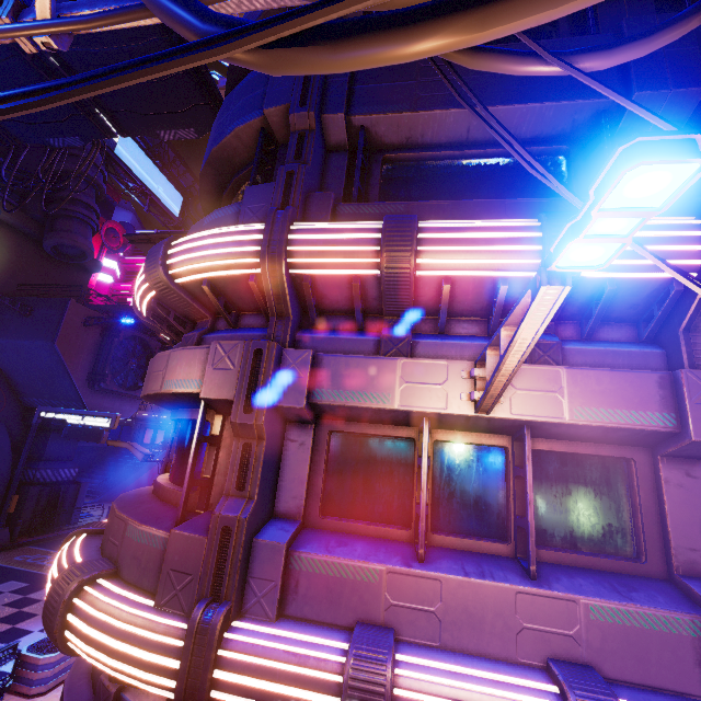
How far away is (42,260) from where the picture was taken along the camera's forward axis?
918 inches

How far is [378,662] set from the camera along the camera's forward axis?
313 centimetres

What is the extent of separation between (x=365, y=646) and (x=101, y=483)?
41003mm

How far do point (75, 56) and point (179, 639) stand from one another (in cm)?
1321

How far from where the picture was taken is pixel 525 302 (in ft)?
8.30

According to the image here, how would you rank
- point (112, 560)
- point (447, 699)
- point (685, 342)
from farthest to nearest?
1. point (112, 560)
2. point (685, 342)
3. point (447, 699)

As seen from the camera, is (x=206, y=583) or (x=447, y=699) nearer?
(x=447, y=699)

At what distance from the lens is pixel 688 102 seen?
4879 mm

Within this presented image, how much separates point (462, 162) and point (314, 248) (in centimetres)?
340

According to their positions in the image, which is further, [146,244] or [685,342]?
[146,244]

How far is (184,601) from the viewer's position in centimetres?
368

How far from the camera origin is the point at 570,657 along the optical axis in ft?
10.9

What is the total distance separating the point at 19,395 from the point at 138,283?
24.1m

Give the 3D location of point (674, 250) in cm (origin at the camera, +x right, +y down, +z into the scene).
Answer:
(348, -108, 377)

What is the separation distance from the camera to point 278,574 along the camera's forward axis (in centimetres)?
381

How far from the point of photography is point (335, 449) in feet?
16.2

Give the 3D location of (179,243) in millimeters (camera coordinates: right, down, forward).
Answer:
(-2556, -1592, 5227)

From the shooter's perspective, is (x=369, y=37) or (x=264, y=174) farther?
(x=264, y=174)

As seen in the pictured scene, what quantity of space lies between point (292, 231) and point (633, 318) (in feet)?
14.8

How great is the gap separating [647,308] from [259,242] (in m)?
4.96

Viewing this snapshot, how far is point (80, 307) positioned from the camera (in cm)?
2080

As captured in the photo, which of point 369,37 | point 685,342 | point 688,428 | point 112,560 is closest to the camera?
point 369,37

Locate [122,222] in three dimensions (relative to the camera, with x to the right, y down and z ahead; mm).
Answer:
(-31947, -17850, 49031)
